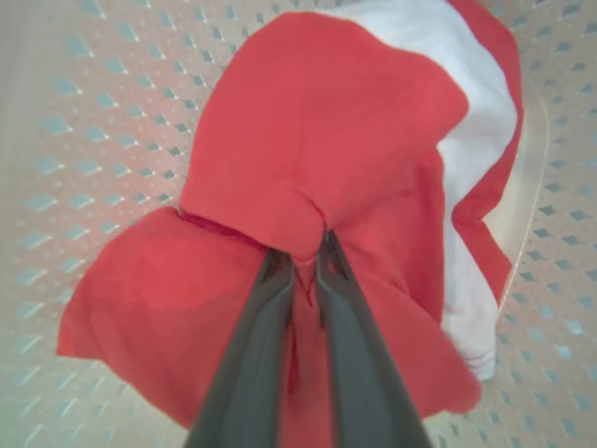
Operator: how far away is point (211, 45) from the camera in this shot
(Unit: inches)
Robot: Depth: 5.5 in.
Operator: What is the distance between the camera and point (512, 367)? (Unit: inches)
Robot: Looks like 5.7 in.
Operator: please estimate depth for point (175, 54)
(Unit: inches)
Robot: Somewhere near 5.1 in.
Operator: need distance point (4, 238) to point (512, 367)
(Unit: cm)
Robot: Close to 21.7 cm.
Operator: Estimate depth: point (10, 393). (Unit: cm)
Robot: I'd estimate 11.1 cm.
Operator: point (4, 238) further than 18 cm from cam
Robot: No
